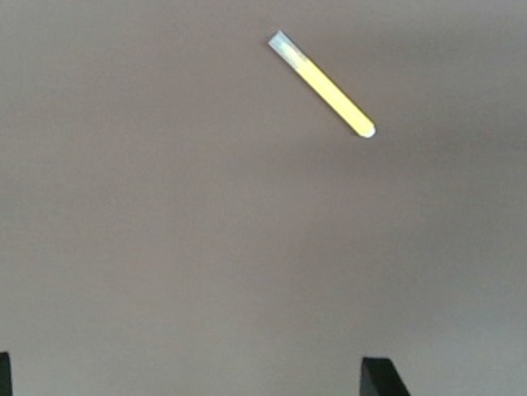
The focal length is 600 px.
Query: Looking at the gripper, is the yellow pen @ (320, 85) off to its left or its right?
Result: right
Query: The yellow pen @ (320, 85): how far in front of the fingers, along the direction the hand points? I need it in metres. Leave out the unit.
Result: 0.392
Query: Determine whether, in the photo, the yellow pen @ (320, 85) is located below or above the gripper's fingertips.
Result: above
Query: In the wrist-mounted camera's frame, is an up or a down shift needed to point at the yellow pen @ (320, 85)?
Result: up
